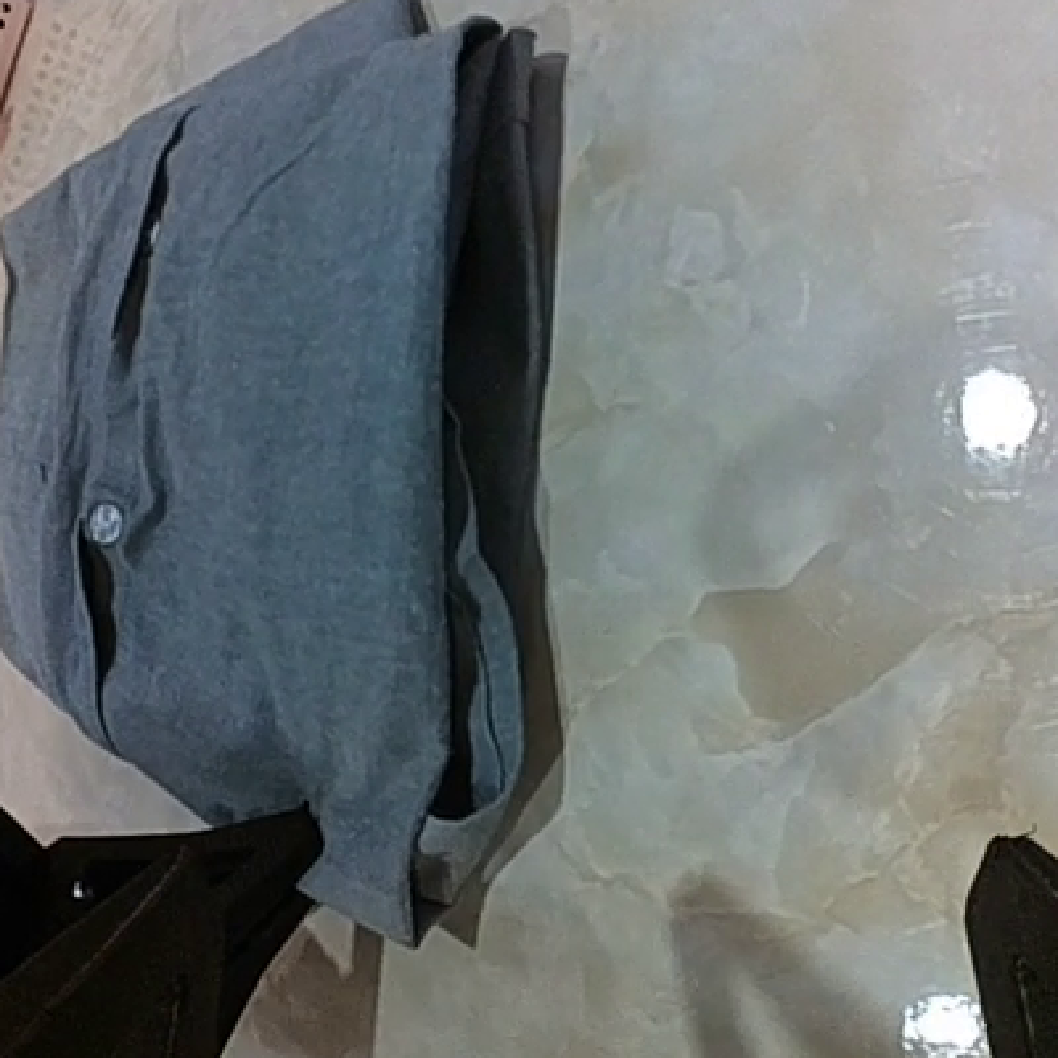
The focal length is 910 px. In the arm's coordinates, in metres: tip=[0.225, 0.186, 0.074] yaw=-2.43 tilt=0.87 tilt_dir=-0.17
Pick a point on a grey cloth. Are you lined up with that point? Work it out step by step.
Grey cloth: at (273, 358)
Spot straight below the gripper: (824, 808)
Offset right in the picture ≈ -0.109 m
Offset up in the picture ≈ 0.094 m
Picture right, in the arm's axes = (cos(yaw), sin(yaw)) = (cos(-2.43), sin(-2.43)) = (-0.757, -0.653)
Picture up, in the arm's axes = (-sin(yaw), cos(yaw)) = (0.653, -0.757)
Move = offset right × picture right + offset up × picture up = -0.109 × (-0.757, -0.653) + 0.094 × (0.653, -0.757) = (0.144, 0.000) m
Target = tip + move = (0.225, 0.186) + (0.144, 0.000) = (0.369, 0.186) m
Distance to move = √(0.144² + 0.000²) = 0.144 m
Lined up (within 0.02 m)? 0.144 ≥ 0.02, so no
